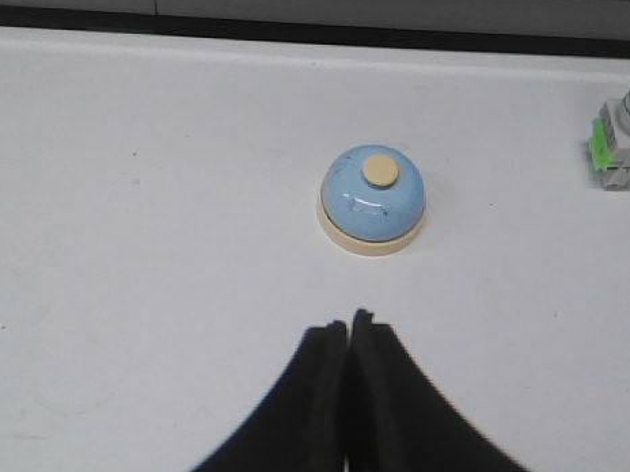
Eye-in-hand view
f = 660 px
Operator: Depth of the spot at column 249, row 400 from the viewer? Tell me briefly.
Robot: It's about 33.6 centimetres away.
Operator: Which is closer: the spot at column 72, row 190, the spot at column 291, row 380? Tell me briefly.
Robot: Pretty sure it's the spot at column 291, row 380.
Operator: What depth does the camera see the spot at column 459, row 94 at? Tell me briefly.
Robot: The spot at column 459, row 94 sits about 44.1 centimetres away.
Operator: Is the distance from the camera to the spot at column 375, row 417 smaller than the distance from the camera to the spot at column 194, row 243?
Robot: yes
